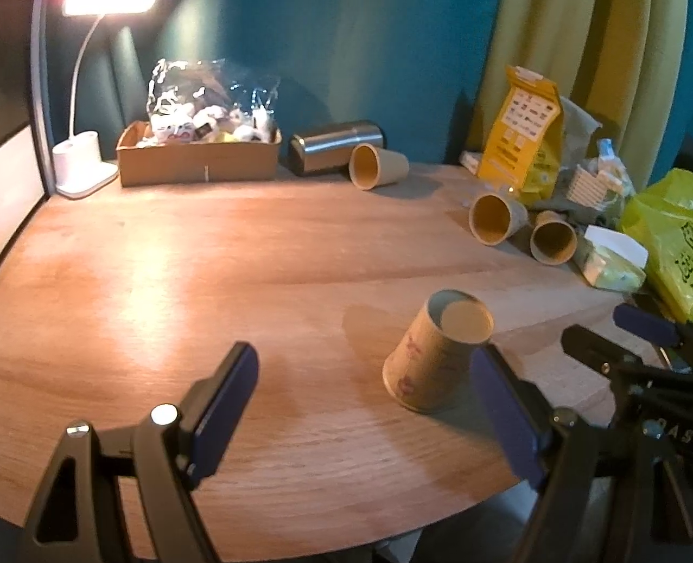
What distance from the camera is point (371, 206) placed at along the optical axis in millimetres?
489

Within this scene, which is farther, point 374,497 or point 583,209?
point 583,209

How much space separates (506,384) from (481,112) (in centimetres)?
74.0

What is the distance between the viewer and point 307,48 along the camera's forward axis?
478mm

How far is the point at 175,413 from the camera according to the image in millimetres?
75

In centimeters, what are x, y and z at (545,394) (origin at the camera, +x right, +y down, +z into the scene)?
(19.3, 11.5, 27.1)

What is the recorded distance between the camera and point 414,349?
0.745 feet

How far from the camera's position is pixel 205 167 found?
1.479 feet

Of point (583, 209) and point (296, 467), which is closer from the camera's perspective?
point (296, 467)

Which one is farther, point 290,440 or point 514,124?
point 514,124

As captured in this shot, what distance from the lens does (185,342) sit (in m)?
0.259

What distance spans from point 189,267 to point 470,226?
404 millimetres

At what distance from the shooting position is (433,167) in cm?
66.6

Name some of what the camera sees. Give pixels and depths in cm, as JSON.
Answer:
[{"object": "cup", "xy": [437, 354], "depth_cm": 21.4}, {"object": "counter", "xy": [200, 291], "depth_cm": 30.5}]

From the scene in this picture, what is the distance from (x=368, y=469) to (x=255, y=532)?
0.091 metres

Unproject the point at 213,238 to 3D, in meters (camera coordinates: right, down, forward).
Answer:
(-0.158, -0.049, 0.369)

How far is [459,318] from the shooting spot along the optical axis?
22.5cm

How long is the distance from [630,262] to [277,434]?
0.542 m
